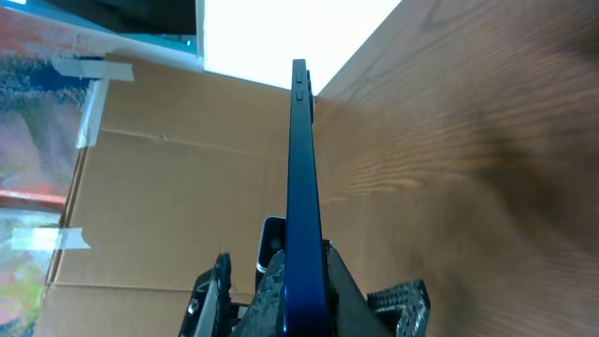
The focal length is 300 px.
Along the camera's viewing axis, the point at (139,124) is 0.76 meters out.
The distance between the lens and the point at (29,245) is 0.66 meters.
The 3D distance between the point at (29,245) and the point at (315,48) comes to 0.78 meters.
The distance from the camera to the point at (389,279) is 0.44 meters.
